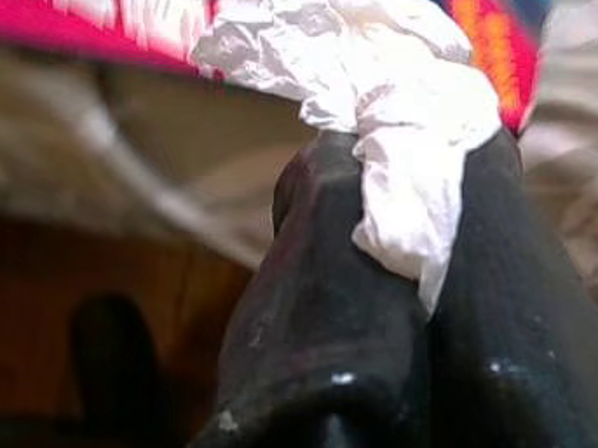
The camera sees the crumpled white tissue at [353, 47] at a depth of 88 millimetres.
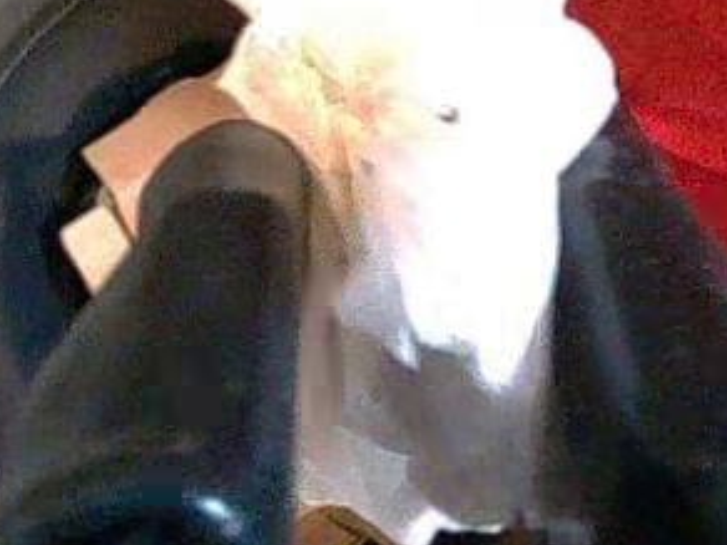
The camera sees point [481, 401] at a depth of 71 millimetres.
